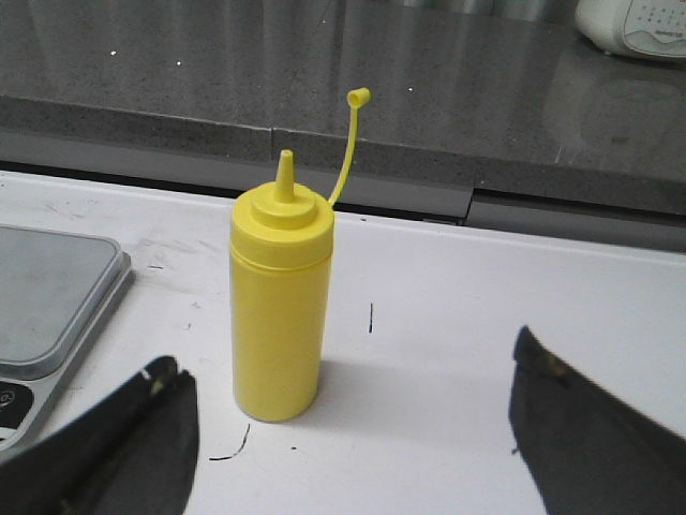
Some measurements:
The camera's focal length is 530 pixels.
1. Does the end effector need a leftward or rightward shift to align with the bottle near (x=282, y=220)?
left
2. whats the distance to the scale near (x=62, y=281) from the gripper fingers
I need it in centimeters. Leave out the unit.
38.0
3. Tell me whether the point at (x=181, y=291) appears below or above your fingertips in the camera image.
above
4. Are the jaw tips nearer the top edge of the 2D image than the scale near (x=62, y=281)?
no
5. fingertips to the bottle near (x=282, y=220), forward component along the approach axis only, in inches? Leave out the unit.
6.9
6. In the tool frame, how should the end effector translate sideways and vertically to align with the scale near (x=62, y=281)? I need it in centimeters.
left by 22.6, down by 10.5
